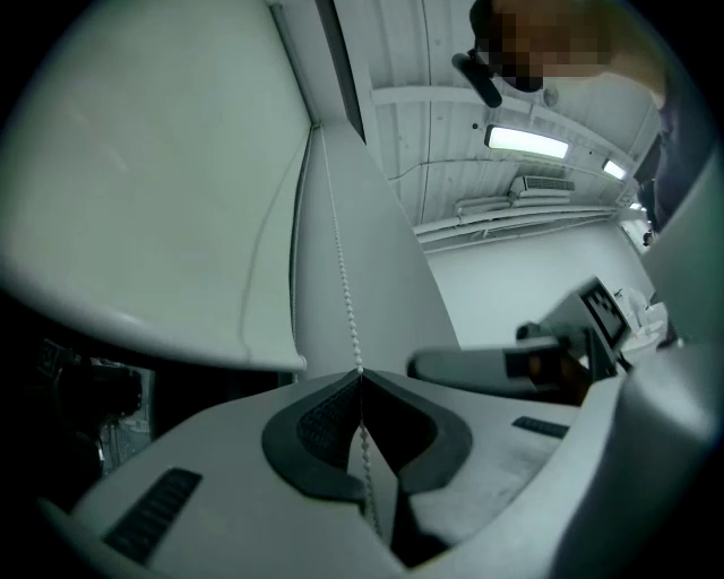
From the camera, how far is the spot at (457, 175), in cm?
Roughly 177.2 cm
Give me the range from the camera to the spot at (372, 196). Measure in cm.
Roughly 38.3 cm
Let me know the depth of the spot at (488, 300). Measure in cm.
Roughly 209.4 cm
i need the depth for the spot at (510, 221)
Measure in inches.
Roughly 79.2 in
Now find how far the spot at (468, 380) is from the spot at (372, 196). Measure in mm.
Roughly 408 mm
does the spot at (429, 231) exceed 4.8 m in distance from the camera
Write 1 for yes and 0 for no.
0
